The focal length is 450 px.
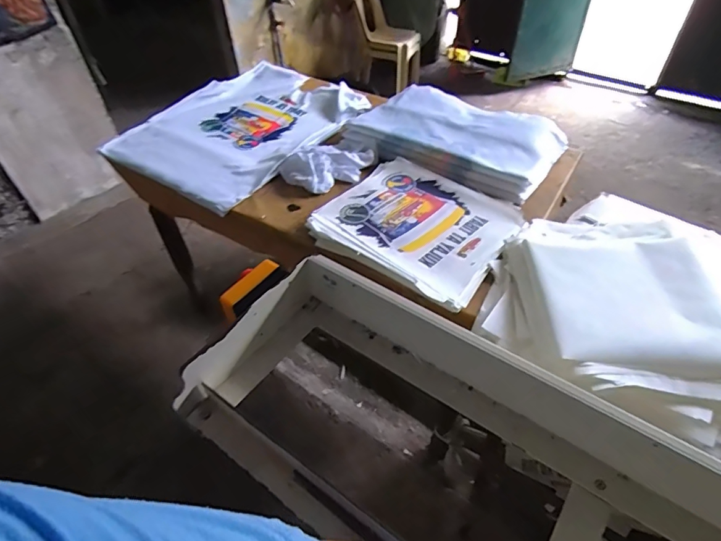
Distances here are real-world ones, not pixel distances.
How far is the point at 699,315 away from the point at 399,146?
791 mm

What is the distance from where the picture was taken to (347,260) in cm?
98.1

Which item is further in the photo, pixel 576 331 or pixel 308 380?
pixel 308 380

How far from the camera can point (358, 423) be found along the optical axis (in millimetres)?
1481

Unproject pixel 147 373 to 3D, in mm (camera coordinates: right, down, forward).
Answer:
(-792, 382, 1686)

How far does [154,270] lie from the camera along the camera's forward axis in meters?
1.996

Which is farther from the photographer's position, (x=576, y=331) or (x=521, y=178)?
(x=521, y=178)

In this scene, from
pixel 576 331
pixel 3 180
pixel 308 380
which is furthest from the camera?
pixel 3 180

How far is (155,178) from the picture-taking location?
3.990ft

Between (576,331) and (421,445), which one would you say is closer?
(576,331)

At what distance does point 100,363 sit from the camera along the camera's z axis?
163.3cm

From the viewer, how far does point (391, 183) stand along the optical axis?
117.1 centimetres

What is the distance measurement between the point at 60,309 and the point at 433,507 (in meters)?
1.538

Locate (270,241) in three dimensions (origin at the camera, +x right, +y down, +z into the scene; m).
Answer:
(-0.216, -0.069, 1.093)

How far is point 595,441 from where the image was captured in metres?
0.835

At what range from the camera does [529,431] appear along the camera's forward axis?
646 mm

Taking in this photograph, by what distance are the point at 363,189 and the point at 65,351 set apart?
1.228 metres

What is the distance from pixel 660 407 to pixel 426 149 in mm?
805

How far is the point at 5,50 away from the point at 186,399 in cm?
199.3

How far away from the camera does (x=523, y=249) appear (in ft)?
3.146

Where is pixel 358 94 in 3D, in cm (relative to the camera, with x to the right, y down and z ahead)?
(-0.5, -59.4, 153.5)

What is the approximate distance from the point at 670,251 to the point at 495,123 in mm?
602

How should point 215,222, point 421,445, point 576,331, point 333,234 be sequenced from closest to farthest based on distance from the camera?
point 576,331, point 333,234, point 215,222, point 421,445
